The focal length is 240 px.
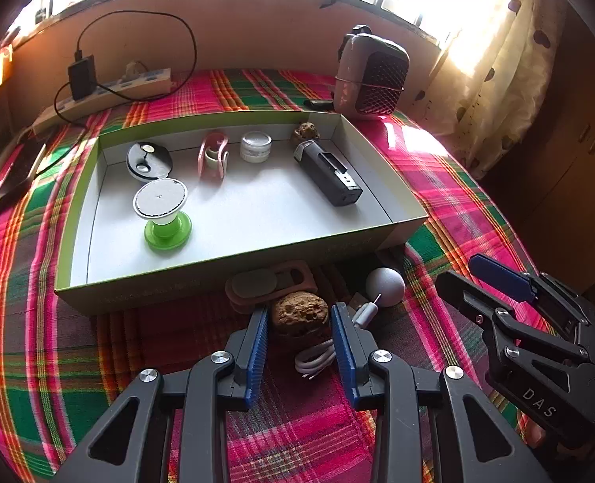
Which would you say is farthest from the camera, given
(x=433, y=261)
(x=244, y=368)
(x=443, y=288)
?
(x=433, y=261)

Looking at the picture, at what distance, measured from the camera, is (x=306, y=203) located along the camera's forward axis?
18.8cm

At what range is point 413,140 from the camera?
0.337m

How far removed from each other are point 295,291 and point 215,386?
66mm

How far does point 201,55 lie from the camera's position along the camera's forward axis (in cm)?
33.6

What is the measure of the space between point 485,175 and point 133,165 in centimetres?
91.1

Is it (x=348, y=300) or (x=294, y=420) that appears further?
(x=348, y=300)

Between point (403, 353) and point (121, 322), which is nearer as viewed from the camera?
point (121, 322)

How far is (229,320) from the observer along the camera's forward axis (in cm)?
12.5

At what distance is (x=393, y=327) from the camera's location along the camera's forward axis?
143mm

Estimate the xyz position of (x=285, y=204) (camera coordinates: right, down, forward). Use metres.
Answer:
(-0.009, -0.028, 0.182)

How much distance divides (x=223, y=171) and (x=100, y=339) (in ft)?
0.483

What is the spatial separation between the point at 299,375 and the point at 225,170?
6.00 inches

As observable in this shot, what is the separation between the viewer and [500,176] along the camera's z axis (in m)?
0.601

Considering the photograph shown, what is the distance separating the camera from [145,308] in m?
0.115

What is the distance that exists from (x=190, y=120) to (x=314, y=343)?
0.641 feet

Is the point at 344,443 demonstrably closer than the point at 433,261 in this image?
Yes

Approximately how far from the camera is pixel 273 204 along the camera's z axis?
18.0 cm

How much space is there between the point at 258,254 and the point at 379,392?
0.080 meters

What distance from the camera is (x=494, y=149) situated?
546 millimetres

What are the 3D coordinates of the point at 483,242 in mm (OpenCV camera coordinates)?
(218, 0, 225)

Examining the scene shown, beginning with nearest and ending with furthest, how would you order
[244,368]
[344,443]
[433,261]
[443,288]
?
[244,368] < [344,443] < [443,288] < [433,261]

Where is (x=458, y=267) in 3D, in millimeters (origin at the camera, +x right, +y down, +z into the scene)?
(149, 23, 189)
